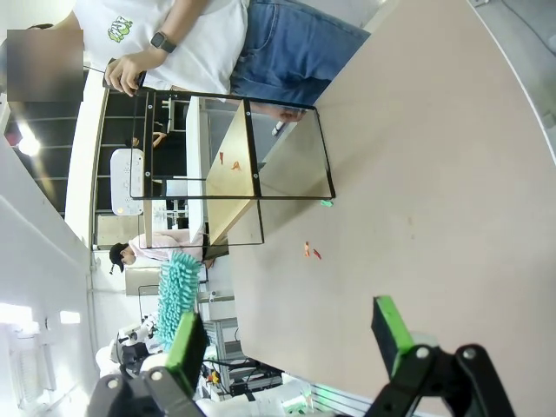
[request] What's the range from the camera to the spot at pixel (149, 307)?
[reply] ~546.0 centimeters.
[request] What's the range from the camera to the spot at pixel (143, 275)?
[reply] ~558.9 centimeters.
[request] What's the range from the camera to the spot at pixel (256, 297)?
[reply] ~99.7 centimeters.
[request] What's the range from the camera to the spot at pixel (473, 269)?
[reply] ~31.1 centimeters.
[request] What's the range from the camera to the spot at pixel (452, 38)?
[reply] ~31.0 centimeters.
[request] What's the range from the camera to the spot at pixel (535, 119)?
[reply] ~22.7 centimeters.
